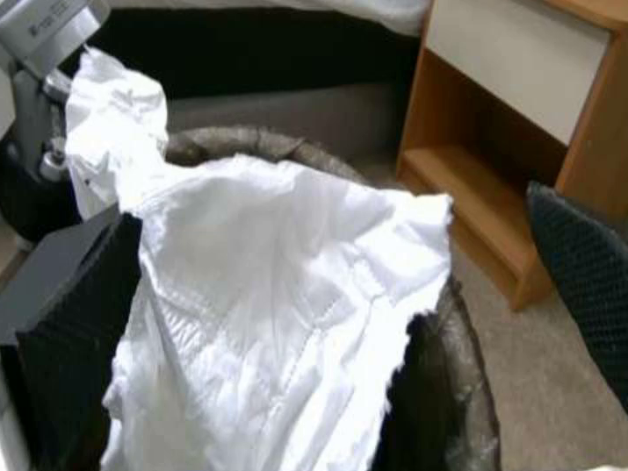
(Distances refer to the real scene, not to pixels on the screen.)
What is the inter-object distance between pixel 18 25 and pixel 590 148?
0.786 meters

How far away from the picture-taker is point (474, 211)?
0.921 meters

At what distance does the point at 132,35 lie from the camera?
0.704 m

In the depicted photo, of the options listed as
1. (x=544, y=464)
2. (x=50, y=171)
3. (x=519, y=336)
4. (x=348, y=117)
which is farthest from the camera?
(x=348, y=117)

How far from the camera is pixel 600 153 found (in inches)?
28.56

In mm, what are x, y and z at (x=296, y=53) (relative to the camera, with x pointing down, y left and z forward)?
(-280, 37, 862)

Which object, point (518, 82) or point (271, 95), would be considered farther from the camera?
point (271, 95)

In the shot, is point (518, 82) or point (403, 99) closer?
point (518, 82)

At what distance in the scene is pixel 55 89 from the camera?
0.213 m

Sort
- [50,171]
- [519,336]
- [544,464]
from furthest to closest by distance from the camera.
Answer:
[519,336] → [544,464] → [50,171]

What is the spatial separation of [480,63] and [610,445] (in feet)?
1.732

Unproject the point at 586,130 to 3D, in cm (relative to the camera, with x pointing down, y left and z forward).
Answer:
(-12.5, -43.1, 66.7)

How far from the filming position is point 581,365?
0.766m

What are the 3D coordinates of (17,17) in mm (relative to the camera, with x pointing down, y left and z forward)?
(-73, 133, 184)

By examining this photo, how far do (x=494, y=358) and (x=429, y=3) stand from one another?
55.7 centimetres

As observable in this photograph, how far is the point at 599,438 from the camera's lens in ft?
2.203

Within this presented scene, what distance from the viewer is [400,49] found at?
98.5 centimetres

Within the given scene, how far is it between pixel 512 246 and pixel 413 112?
1.060ft

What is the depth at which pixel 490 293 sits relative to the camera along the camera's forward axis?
0.863 meters

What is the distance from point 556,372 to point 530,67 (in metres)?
0.401

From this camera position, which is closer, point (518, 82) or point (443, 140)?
point (518, 82)

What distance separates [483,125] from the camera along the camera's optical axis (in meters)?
1.156

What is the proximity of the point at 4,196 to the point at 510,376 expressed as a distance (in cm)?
74.5
